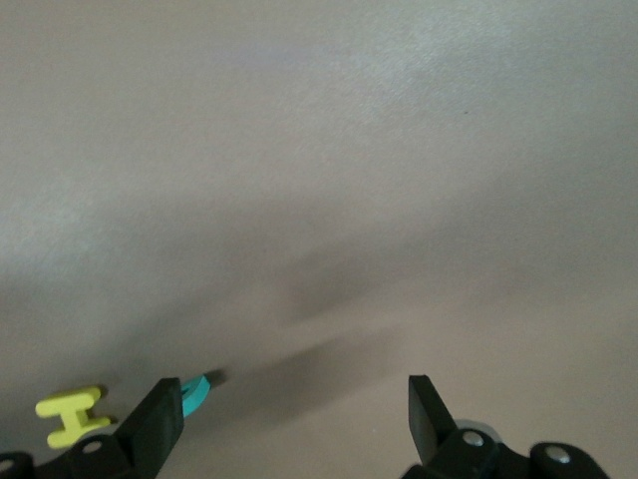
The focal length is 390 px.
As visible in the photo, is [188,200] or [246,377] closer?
[188,200]

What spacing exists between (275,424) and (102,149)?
0.182 m

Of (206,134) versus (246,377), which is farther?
(246,377)

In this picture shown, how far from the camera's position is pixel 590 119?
20.7 centimetres

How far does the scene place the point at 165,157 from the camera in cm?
19.7

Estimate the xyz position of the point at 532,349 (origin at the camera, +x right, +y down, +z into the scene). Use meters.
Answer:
(0.129, 0.066, 0.233)

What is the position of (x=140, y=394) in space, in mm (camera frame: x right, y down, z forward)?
(-105, 89, 222)

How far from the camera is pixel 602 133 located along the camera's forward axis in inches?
8.23

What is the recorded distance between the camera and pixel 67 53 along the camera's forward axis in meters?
0.185

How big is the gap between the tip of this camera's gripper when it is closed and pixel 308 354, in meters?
0.061

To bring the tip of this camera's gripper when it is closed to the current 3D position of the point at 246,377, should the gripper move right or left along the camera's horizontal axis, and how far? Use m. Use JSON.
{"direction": "left", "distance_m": 0.033}

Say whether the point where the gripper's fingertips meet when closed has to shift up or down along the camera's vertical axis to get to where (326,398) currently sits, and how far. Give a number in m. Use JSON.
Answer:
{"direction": "down", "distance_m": 0.035}

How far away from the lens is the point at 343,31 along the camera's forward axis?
0.191m

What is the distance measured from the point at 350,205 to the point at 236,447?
16.2 centimetres

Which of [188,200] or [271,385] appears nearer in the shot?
[188,200]

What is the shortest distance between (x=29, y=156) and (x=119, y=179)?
45mm

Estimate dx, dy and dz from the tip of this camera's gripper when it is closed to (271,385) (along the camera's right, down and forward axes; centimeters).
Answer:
(-1.8, 2.5, 6.3)

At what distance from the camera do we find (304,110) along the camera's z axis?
19.7 centimetres

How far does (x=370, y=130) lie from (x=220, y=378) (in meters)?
0.163

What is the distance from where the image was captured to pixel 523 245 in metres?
0.219

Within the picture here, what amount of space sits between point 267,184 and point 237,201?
18 mm

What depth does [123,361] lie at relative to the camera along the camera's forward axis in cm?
21.7

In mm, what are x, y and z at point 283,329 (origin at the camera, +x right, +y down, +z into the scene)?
(-21, 50, 220)

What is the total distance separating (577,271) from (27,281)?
309 mm

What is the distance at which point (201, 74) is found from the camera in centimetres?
19.0
